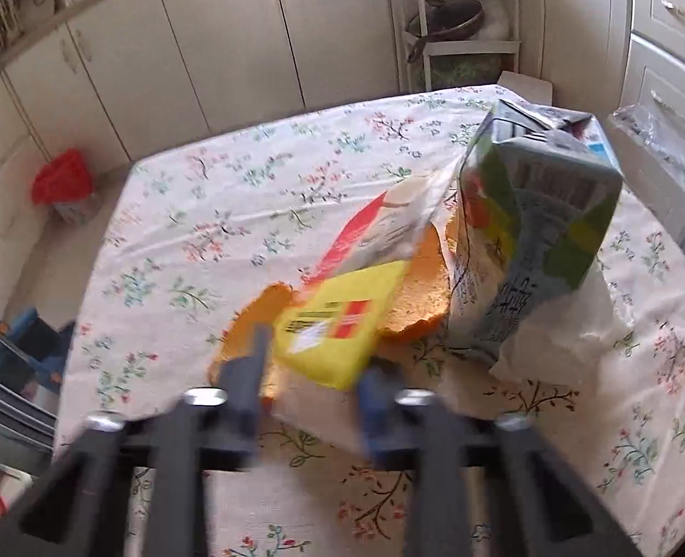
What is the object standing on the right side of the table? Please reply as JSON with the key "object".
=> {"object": "crushed drink carton"}
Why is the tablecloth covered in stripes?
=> It isn't striped; it has a floral pattern.
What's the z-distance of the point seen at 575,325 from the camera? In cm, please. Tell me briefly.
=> Roughly 12.1cm.
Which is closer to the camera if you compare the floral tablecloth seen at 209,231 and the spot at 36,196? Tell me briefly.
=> Should be the floral tablecloth seen at 209,231.
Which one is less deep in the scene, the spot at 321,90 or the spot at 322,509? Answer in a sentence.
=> The spot at 322,509 sits closer.
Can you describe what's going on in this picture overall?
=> A dark two-fingered gripper is at a table in a kitchen, with a yellow, red and white wrapper at its fingertips. Pieces of orange peel, a crushed drink carton and some crumpled white material sit on the flower-patterned cloth. Pale cabinets line the background.
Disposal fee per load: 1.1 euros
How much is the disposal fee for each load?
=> The disposal fee is 1.1 euros per load.
